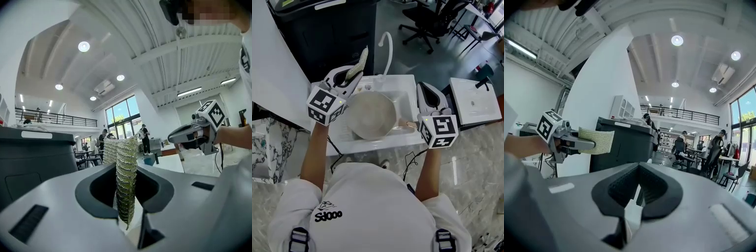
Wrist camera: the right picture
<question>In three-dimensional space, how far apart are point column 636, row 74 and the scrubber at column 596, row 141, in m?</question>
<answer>about 6.427 meters</answer>
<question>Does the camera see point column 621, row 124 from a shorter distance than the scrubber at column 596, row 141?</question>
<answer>no</answer>
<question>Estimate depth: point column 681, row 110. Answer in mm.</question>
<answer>about 4807 millimeters</answer>
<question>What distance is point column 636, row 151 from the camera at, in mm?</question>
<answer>about 563 millimeters</answer>
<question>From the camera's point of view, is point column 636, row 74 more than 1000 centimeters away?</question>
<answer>no</answer>
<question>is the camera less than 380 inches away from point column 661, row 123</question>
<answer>yes</answer>
